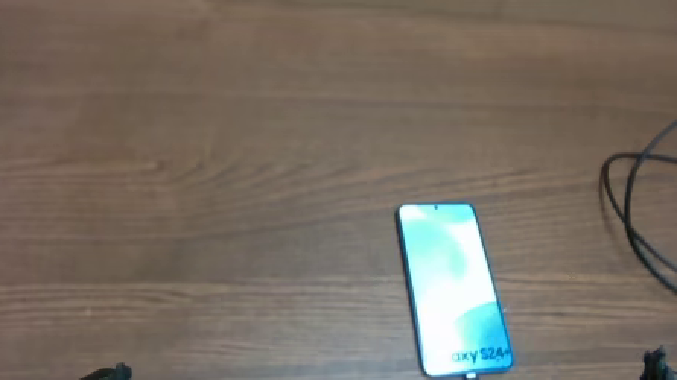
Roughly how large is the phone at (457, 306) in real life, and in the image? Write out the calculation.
True size ≈ 15.4 cm
Edge pixels: (440, 204), (469, 372)
Size in pixels = √((469 − 440)² + (372 − 204)²) = 170 px
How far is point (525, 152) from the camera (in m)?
0.532
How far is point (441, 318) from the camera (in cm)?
40.8
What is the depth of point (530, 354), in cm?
41.0
